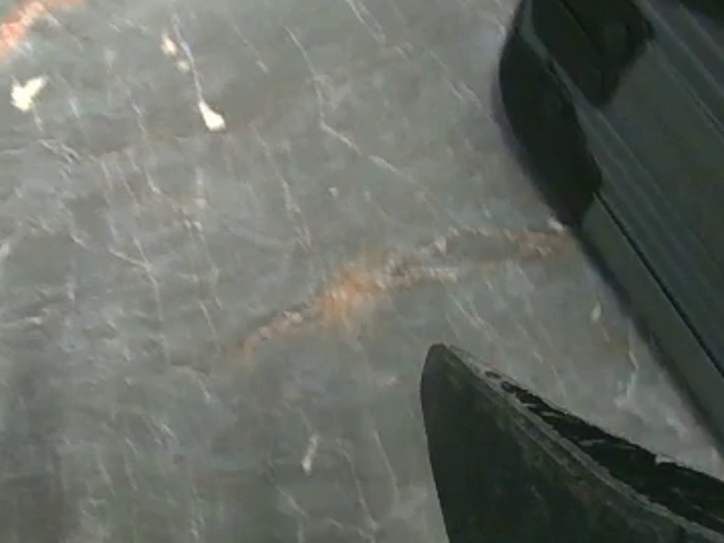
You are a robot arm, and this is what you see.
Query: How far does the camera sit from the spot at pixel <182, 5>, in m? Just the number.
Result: 0.225
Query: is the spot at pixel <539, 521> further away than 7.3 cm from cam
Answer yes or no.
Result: yes
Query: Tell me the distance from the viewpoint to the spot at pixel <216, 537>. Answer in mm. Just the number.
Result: 174
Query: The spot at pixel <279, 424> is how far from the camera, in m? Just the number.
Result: 0.185
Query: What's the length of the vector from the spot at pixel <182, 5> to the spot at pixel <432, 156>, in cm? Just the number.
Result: 7.7
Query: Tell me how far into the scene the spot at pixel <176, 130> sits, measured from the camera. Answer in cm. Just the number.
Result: 21.0
